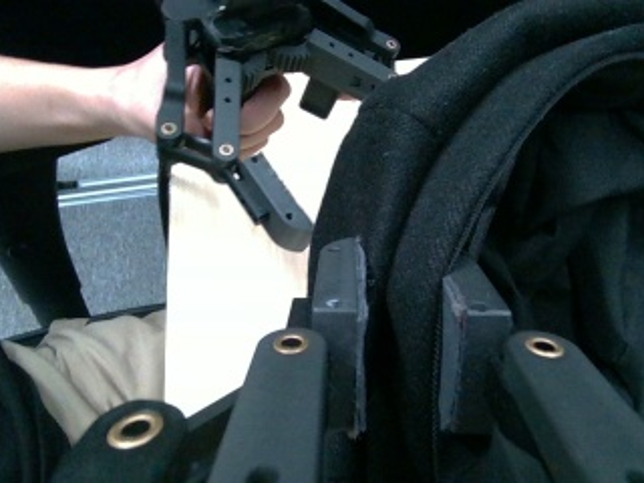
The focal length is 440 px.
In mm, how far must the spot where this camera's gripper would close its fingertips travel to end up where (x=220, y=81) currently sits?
118

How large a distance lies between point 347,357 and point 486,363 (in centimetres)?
2.4

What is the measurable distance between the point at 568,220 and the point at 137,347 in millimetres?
370

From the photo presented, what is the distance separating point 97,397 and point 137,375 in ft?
0.117

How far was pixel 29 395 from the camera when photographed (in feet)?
1.102

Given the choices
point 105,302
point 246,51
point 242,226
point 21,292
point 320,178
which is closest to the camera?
point 246,51

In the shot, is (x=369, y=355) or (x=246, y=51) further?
(x=246, y=51)

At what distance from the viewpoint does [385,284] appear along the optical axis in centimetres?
9.2

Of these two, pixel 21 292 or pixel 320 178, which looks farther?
pixel 21 292

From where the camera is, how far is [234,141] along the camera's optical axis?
0.175 metres

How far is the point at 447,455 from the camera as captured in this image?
82mm

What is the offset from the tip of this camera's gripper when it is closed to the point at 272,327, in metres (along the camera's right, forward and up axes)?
(-0.049, 0.190, -0.050)

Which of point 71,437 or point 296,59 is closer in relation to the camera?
point 296,59

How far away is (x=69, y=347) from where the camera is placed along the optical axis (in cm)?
40.5

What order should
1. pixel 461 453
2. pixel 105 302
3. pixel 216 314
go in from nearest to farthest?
pixel 461 453 → pixel 216 314 → pixel 105 302

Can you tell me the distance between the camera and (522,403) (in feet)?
0.196

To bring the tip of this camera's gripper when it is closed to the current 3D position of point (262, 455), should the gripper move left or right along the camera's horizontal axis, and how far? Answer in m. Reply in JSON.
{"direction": "left", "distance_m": 0.022}

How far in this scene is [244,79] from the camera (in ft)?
0.639

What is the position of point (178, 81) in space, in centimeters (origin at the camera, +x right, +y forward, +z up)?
(-5.7, 17.8, 6.4)

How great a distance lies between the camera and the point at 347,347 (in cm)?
7.7

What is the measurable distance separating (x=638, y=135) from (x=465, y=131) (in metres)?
0.083

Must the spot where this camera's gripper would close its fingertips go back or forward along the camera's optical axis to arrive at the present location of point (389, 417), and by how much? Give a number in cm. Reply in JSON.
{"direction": "back", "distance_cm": 2.0}

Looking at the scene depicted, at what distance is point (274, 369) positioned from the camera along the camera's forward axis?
64 millimetres

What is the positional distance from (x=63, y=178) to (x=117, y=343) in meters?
1.060

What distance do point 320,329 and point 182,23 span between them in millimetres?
161

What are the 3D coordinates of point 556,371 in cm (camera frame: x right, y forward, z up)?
(3.4, 6.1, -1.9)

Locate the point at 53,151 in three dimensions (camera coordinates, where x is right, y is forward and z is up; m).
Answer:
(-0.228, 0.384, 0.076)
